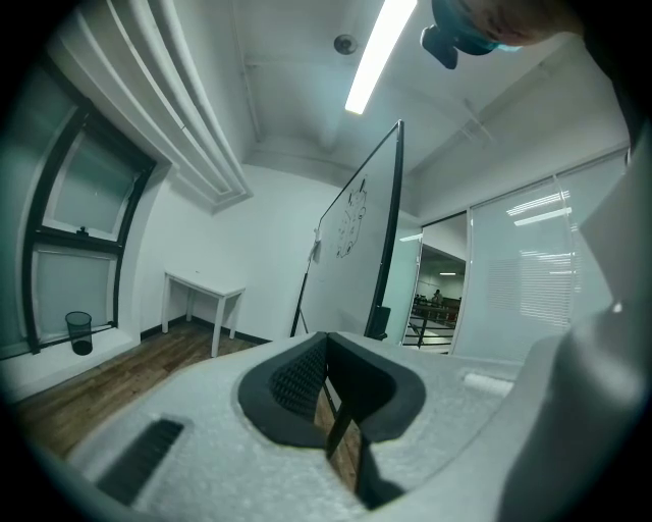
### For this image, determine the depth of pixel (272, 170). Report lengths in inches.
84.1 inches

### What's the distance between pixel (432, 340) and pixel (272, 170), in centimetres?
447.1 centimetres

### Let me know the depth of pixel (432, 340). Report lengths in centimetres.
273.6 centimetres

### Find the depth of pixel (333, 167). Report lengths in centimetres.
235.7 centimetres

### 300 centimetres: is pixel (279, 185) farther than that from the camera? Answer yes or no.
No

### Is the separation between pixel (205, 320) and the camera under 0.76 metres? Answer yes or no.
No

